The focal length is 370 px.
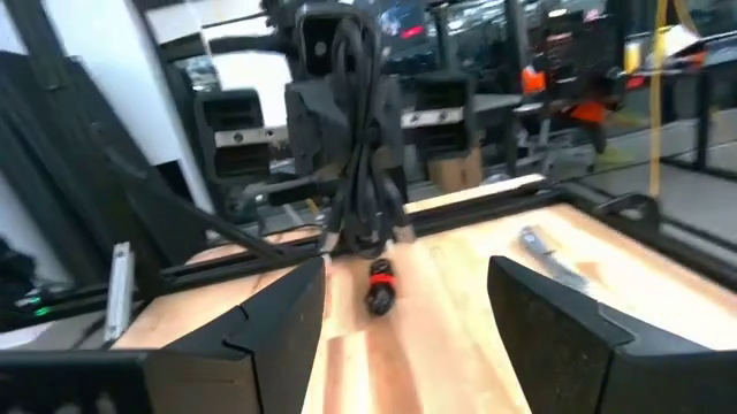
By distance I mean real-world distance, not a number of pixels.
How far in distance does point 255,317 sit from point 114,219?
25.57 inches

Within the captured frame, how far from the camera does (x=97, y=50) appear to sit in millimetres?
2818

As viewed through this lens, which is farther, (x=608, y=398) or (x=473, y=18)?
(x=473, y=18)

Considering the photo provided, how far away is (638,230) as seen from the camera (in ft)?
1.573

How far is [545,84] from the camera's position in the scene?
2.023 metres

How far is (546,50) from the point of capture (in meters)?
1.957

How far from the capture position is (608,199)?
0.546 meters

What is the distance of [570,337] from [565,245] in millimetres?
487

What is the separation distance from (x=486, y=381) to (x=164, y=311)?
1.632 feet

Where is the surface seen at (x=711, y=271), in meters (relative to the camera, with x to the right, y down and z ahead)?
(0.343, 0.068, 0.377)

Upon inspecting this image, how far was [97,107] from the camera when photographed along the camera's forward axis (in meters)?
2.649

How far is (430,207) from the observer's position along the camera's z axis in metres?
0.700

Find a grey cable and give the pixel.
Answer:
[552,259]

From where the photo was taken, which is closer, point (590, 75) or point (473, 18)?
point (590, 75)

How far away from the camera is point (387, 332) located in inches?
16.32

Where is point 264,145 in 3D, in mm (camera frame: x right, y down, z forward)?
(-76, -41, 252)

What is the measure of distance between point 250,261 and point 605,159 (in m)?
3.198

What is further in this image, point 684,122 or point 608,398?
point 684,122
